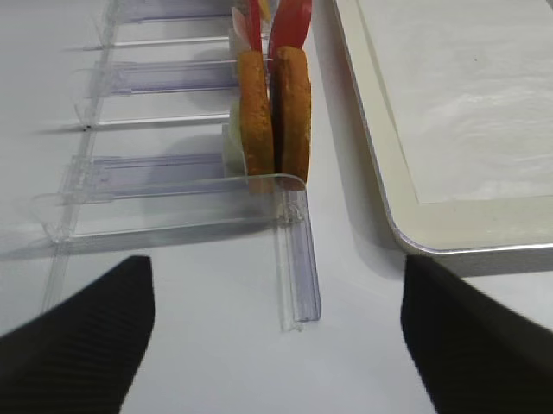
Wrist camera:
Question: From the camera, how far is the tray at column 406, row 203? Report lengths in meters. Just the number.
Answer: 0.321

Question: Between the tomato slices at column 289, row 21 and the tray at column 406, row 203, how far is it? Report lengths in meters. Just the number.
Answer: 0.173

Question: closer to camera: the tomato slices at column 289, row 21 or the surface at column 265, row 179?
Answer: surface at column 265, row 179

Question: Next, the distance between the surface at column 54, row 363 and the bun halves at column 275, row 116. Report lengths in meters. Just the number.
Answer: 0.217

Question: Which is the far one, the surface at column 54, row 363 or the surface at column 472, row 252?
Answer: surface at column 472, row 252

